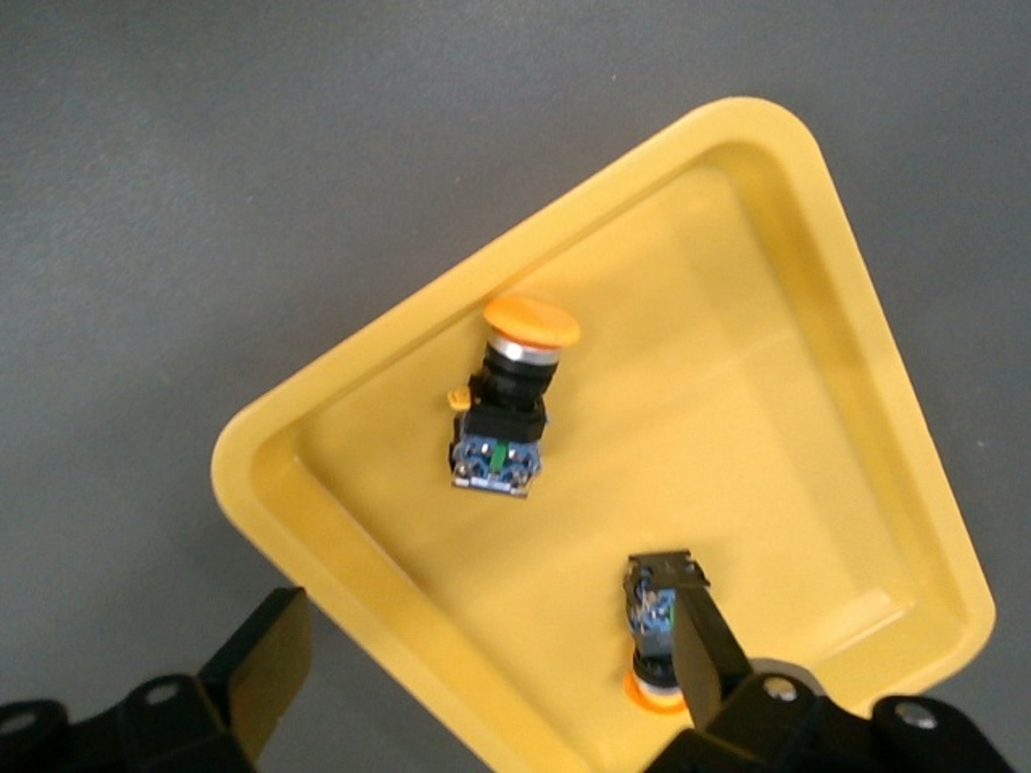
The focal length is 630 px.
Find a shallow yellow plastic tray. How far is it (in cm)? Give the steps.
Pixel: (735, 411)
Opposite edges: (391, 673), (893, 345)
Size in pixels = √((893 - 391)² + (673 - 345)²) = 600 px
True size ≈ 26.4 cm
Distance = focal length · true size / size in pixels = 630 · 26.4 / 600 = 27.7 cm
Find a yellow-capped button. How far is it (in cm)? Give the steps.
Pixel: (527, 321)
Opposite edges: (486, 309), (579, 335)
Size in pixels = √((579 - 486)² + (335 - 309)²) = 97 px
True size ≈ 3.6 cm
Distance = focal length · true size / size in pixels = 630 · 3.6 / 97 = 23.4 cm
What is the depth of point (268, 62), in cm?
21.6
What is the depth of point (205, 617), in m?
0.301
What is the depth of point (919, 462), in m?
0.284
